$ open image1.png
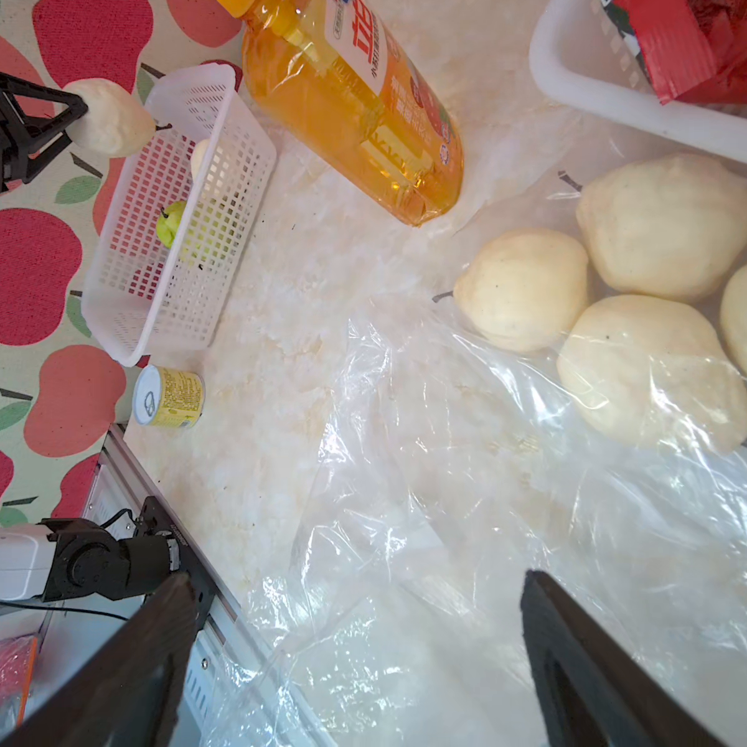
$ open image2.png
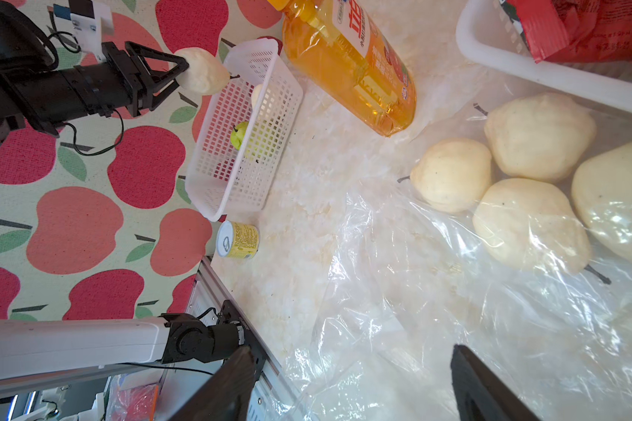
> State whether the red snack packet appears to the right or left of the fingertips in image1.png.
right
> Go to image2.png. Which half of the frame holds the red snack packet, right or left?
right
